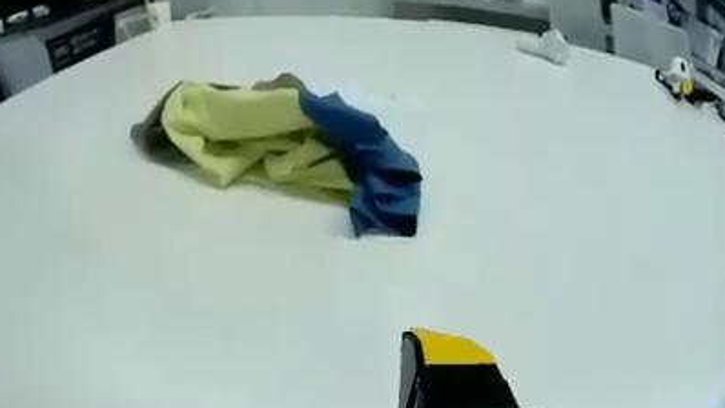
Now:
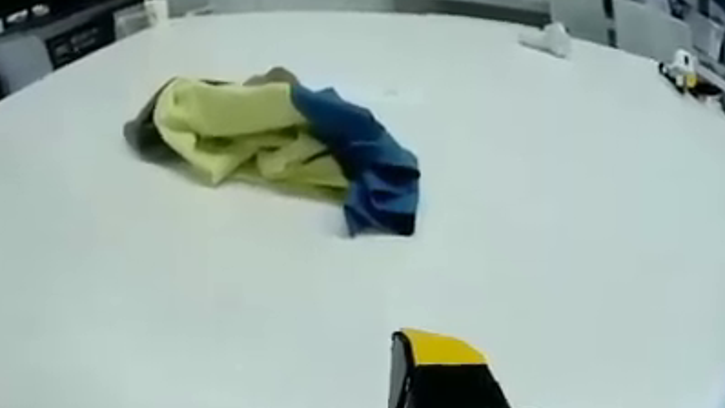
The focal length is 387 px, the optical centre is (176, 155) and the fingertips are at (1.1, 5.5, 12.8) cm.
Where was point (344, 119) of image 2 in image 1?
[350, 124]
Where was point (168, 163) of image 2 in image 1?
[176, 164]
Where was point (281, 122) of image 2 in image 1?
[289, 127]
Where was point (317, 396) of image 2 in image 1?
[327, 393]
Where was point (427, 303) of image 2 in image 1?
[429, 303]
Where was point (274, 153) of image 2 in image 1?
[281, 157]
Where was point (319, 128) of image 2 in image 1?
[326, 132]
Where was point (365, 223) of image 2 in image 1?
[369, 224]
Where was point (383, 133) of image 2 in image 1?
[386, 138]
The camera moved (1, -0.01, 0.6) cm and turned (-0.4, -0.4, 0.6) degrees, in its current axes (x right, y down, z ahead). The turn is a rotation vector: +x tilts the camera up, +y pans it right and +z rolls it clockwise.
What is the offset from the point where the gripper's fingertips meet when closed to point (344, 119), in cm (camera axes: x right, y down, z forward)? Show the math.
Same point in image 1: (350, 124)
Lens distortion: small
Without the rotation = (350, 124) rotated by (0.4, 0.4, -0.6) degrees = (353, 119)
Parallax in x = 353 - 344 = 9 px, too small to triangulate
Estimated depth ≈ 26.6 cm
Right of the camera ≈ 12.5 cm
Down from the camera ≈ -2.7 cm
Offset = (right, down, depth) - fingertips = (12.5, -2.7, 26.6) - (1.1, 5.5, 12.8) = (11.4, -8.2, 13.8) cm
Between the fingers? no
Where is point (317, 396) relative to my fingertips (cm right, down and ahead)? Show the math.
Same point in image 1: (327, 393)
Lens distortion: too large to triangulate
Estimated depth ≈ 15.5 cm
Right of the camera ≈ 7.0 cm
Down from the camera ≈ 11.9 cm
Offset = (right, down, depth) - fingertips = (7.0, 11.9, 15.5) - (1.1, 5.5, 12.8) = (5.9, 6.4, 2.7) cm
Between the fingers? no
